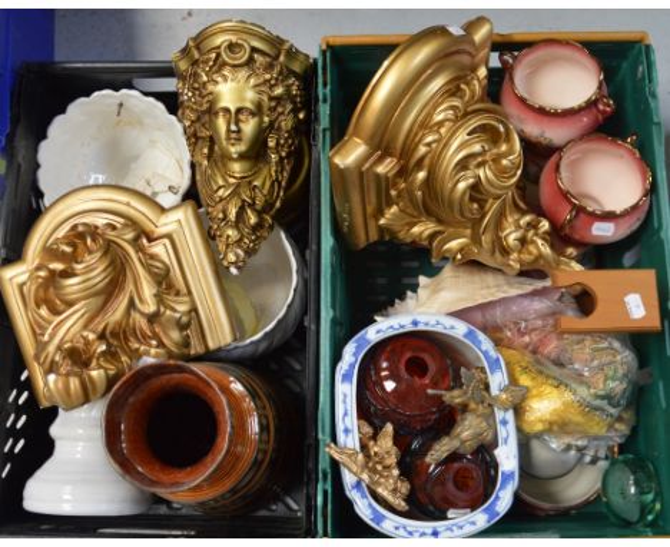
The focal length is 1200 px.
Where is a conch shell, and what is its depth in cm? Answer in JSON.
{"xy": [461, 289], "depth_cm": 138.2}
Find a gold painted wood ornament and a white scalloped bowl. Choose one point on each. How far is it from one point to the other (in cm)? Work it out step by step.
Gold painted wood ornament: pixel (440, 161), depth ≈ 130.5 cm
White scalloped bowl: pixel (115, 148), depth ≈ 159.5 cm
Gap across the image ≈ 40.8 cm
Depth gap = 159.5 - 130.5 = 29.0 cm
Total distance = √(gap across the image² + depth gap²) = √(40.8² + 29.0²) = 50.1 cm
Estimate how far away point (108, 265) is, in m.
1.274
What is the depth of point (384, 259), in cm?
157.3
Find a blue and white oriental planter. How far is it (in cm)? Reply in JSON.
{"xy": [350, 426], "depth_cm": 124.7}
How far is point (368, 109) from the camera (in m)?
1.260
